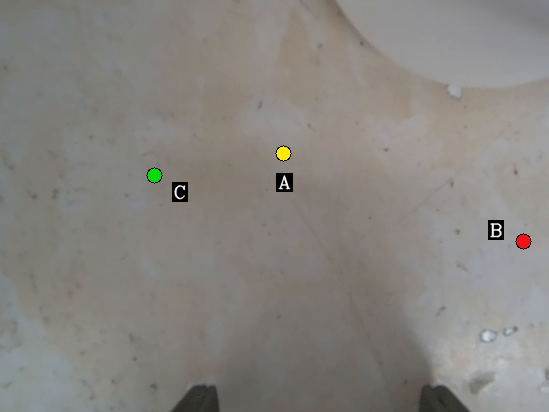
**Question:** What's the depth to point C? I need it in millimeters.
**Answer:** 95 millimetres.

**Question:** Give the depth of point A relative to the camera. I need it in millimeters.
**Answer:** 89 millimetres.

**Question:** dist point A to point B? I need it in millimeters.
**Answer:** 67 millimetres.

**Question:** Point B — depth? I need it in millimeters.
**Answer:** 82 millimetres.

